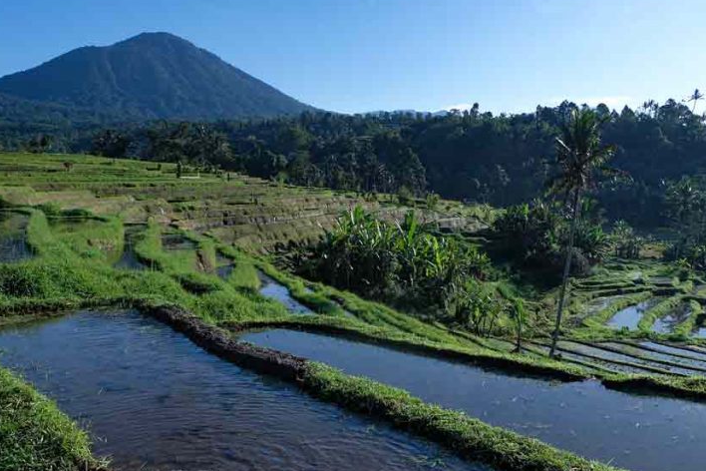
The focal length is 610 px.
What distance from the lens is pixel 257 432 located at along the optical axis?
9.98 metres

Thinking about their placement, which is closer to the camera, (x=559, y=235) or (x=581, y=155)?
(x=581, y=155)

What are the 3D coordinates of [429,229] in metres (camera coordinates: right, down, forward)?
(8.19, -0.65, 65.24)

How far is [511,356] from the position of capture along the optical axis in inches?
644

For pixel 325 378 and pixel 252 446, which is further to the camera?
pixel 325 378

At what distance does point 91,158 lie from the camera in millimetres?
67698

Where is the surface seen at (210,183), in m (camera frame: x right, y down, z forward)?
(-13.31, -4.85, 58.59)

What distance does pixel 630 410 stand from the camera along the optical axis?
1219 cm

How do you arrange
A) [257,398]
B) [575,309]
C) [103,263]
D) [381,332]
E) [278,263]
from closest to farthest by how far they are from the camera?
[257,398] → [381,332] → [103,263] → [278,263] → [575,309]

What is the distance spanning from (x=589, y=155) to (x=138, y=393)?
21.0 m

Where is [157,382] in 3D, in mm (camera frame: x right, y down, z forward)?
(-3926, 2964, 12313)

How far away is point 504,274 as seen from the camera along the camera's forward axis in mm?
55956

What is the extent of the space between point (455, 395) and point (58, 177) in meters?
43.6

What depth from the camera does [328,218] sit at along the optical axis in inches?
2073

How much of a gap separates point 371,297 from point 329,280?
3.08m

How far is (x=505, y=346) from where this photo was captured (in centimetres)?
3035

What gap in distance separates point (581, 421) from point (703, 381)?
14.3 ft

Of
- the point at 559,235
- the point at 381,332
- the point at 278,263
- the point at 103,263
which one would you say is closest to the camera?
the point at 381,332

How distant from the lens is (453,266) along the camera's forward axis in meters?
37.7

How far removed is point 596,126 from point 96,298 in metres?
21.0

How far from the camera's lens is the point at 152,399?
11.3 metres

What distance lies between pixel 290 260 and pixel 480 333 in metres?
13.5

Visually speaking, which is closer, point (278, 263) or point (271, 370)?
point (271, 370)
